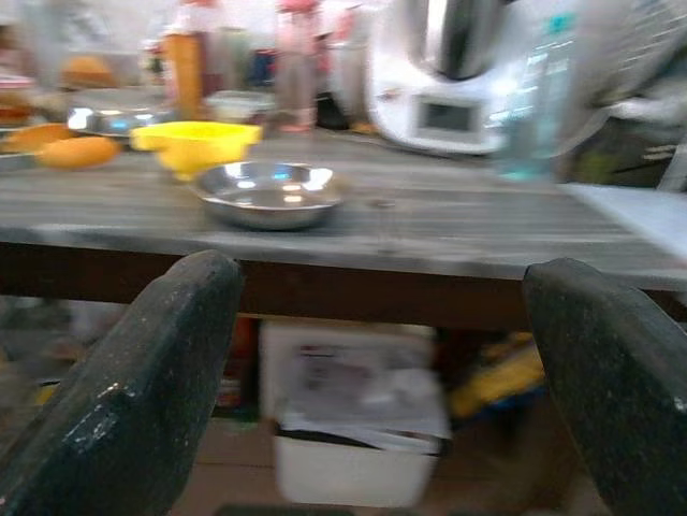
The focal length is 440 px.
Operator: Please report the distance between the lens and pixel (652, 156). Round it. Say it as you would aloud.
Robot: Eighty-three centimetres.
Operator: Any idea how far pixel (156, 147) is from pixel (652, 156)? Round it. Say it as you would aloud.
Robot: Eighty-nine centimetres.
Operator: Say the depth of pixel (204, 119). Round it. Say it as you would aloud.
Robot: Seventy-seven centimetres.
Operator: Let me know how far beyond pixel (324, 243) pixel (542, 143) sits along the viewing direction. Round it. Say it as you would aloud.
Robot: Twenty-seven centimetres.
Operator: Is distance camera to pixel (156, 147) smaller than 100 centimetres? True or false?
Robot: True.
